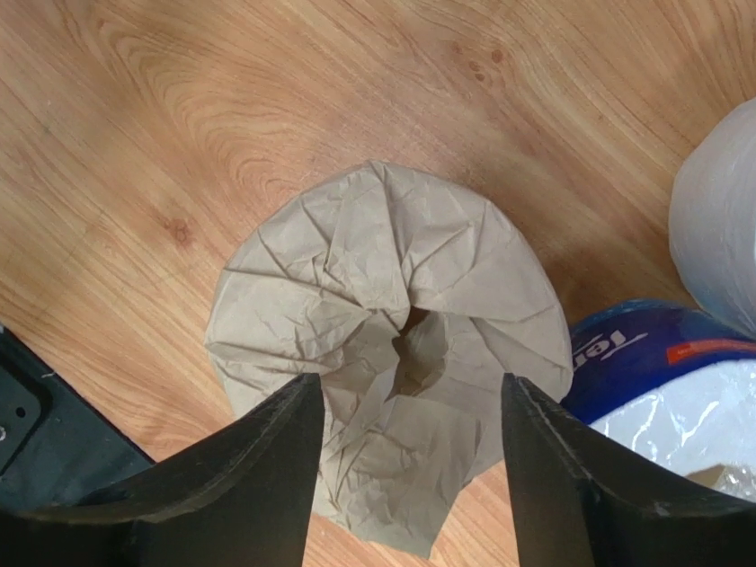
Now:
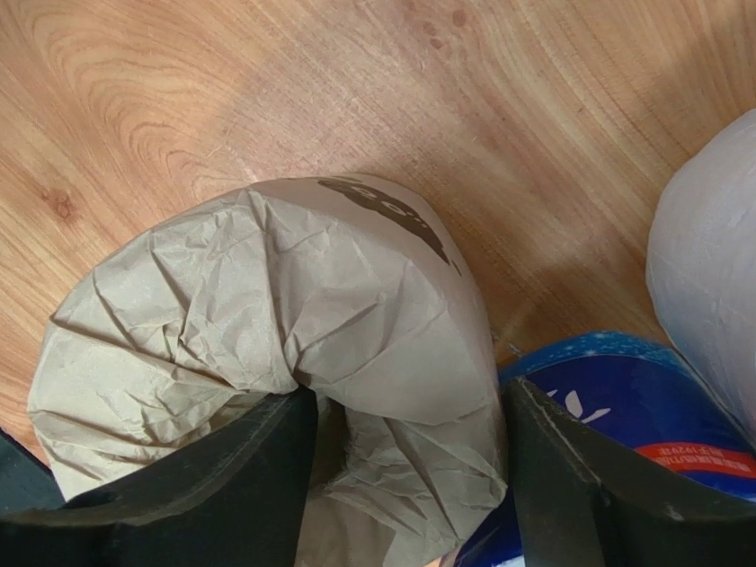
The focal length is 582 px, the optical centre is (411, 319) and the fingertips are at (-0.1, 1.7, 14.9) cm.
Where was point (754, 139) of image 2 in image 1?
[743, 119]
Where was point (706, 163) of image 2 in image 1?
[707, 145]
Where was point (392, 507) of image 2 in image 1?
[481, 393]
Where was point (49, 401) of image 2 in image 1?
[222, 332]
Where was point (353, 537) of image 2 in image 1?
[452, 431]
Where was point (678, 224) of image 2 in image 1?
[690, 191]
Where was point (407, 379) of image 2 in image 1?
[492, 286]
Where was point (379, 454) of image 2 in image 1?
[472, 356]
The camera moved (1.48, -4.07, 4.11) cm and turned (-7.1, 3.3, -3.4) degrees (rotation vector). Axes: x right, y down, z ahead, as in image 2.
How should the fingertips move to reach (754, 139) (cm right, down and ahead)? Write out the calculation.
Same point in image 1: (743, 119)
Lens distortion: small
Corrected for the turn = (743, 119) rotated by (7.1, -3.3, 3.4) degrees = (728, 62)
Shift in y = 62 - 139 = -77 px
Pixels from centre = 62 - 319 = -257 px
Depth = (focal length * move down - pixels from centre * move ahead) / shift = (582 * (-4.07) - (-257) * 4.11) / (-77) = (-2368.74 - (-1056.27)) / (-77) = -1312.47 / (-77) = 17.0 cm
Right of the camera ~ 10.2 cm
Down from the camera ~ -5.3 cm
From the fingertips = (right, down, depth) - fingertips = (10.2, -5.3, 17.0) - (-0.1, 1.7, 14.9) = (10.3, -7.0, 2.1) cm
Between the fingers? no
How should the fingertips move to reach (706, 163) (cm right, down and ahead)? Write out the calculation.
Same point in image 1: (707, 145)
Lens distortion: small
Corrected for the turn = (707, 145) rotated by (7.1, -3.3, 3.4) degrees = (690, 87)
Shift in y = 87 - 163 = -76 px
Pixels from centre = 87 - 319 = -232 px
Depth = (focal length * move down - pixels from centre * move ahead) / shift = (582 * (-4.07) - (-232) * 4.11) / (-76) = (-2368.74 - (-953.52)) / (-76) = -1415.22 / (-76) = 18.6 cm
Right of the camera = (x - centre x) * depth / focal length = (706 - 411) * 18.6 / 582 = 9.4 cm
Down from the camera = (y - centre y) * depth / focal length = (163 - 319) * 18.6 / 582 = -5.0 cm
From the fingertips = (right, down, depth) - fingertips = (9.4, -5.0, 18.6) - (-0.1, 1.7, 14.9) = (9.5, -6.7, 3.7) cm
Between the fingers? no
